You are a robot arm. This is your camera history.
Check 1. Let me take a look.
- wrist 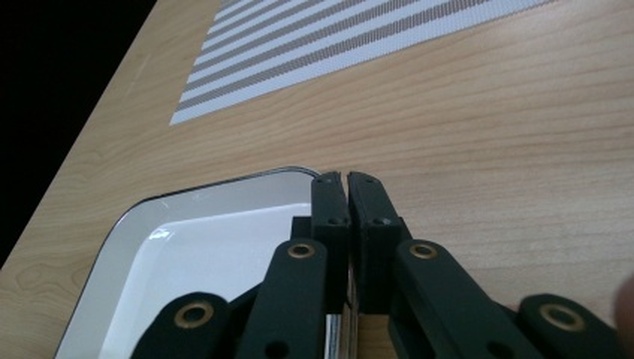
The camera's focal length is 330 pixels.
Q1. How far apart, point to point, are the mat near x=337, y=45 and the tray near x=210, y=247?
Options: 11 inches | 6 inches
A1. 6 inches

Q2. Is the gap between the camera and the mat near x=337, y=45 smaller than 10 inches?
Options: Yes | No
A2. Yes

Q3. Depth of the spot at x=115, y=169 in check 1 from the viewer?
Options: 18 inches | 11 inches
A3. 11 inches

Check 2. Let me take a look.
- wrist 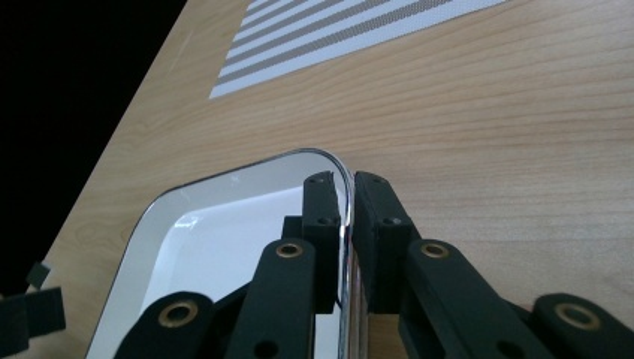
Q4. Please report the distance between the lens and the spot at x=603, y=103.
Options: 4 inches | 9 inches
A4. 4 inches

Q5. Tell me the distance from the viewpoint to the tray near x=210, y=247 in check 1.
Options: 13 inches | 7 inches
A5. 7 inches

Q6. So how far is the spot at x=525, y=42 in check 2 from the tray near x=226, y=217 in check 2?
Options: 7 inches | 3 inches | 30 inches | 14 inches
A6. 7 inches

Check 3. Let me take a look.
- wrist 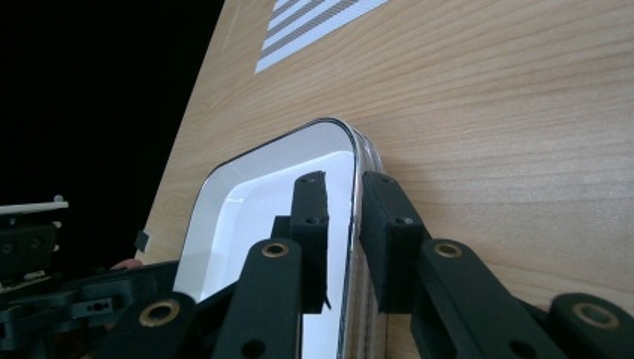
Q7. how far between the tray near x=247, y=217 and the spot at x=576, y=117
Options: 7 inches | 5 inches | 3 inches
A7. 7 inches

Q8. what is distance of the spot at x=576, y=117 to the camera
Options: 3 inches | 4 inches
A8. 4 inches

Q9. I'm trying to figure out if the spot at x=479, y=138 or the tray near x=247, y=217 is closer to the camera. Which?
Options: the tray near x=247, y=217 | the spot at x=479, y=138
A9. the spot at x=479, y=138

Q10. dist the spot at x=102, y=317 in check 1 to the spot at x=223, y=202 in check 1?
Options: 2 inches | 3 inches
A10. 3 inches

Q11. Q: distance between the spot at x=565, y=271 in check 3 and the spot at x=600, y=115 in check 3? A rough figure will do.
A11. 2 inches.

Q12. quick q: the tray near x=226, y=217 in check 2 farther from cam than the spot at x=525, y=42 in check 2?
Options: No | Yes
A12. Yes

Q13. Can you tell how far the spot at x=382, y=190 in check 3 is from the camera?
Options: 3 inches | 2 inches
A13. 3 inches

